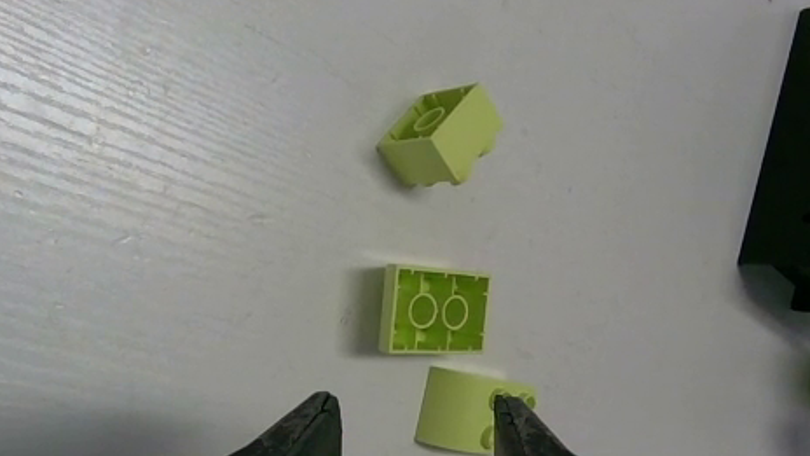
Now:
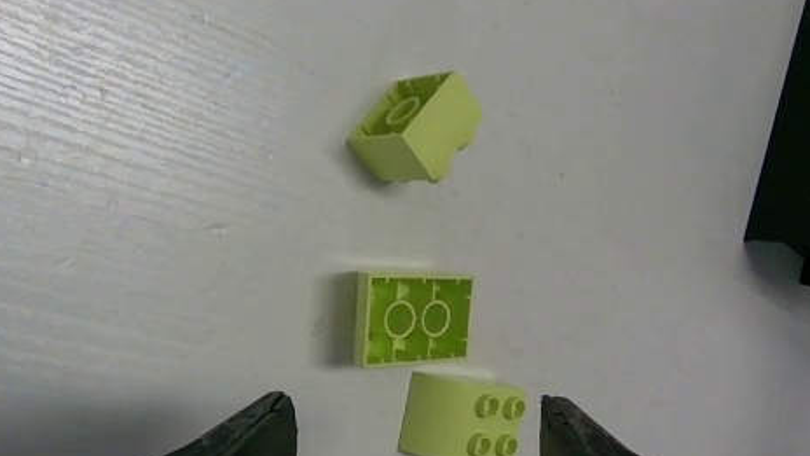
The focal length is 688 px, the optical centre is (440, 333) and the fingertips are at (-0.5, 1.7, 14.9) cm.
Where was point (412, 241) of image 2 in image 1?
[434, 241]
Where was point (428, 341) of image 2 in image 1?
[447, 333]
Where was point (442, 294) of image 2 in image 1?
[461, 290]
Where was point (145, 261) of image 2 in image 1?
[194, 244]
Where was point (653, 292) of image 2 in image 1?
[653, 307]
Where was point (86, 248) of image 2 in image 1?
[143, 229]
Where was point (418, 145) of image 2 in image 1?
[443, 148]
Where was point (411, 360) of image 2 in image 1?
[431, 350]
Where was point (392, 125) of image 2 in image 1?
[419, 131]
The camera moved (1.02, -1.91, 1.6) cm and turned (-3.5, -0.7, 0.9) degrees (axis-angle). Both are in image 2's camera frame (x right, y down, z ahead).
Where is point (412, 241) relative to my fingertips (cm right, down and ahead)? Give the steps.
Match in image 1: (434, 241)
Lens distortion: small
With the camera's turn undone = (434, 241) rotated by (3.5, 0.7, -0.9) degrees = (441, 198)
Shift in y = 198 − 241 = -43 px
Pixels from centre = 198 − 333 = -135 px
Depth = (focal length × move down − pixels from centre × move ahead) / shift = (688 × (-1.91) − (-135) × 1.6) / (-43) = (-1314.08 − (-216)) / (-43) = -1098.08 / (-43) = 25.5 cm
Right of the camera = (x − centre x) × depth / focal length = (412 − 440) × 25.5 / 688 = -1.0 cm
Down from the camera = (y − centre y) × depth / focal length = (241 − 333) × 25.5 / 688 = -3.4 cm
From the fingertips = (right, down, depth) − fingertips = (-1.0, -3.4, 25.5) − (-0.5, 1.7, 14.9) = (-0.5, -5.1, 10.6) cm
Is that point where the fingertips would close? no
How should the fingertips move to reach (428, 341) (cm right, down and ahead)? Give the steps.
Match in image 1: (447, 333)
Lens distortion: small
With the camera's turn undone = (447, 333) rotated by (3.5, 0.7, -0.9) degrees = (455, 291)
Shift in y = 291 − 341 = -50 px
Pixels from centre = 291 − 333 = -42 px
Depth = (focal length × move down − pixels from centre × move ahead) / shift = (688 × (-1.91) − (-42) × 1.6) / (-50) = (-1314.08 − (-67.2)) / (-50) = -1246.88 / (-50) = 24.9 cm
Right of the camera = (x − centre x) × depth / focal length = (428 − 440) × 24.9 / 688 = -0.4 cm
Down from the camera = (y − centre y) × depth / focal length = (341 − 333) × 24.9 / 688 = 0.3 cm
From the fingertips = (right, down, depth) − fingertips = (-0.4, 0.3, 24.9) − (-0.5, 1.7, 14.9) = (0.1, -1.4, 10.0) cm
Is that point where the fingertips would close? no
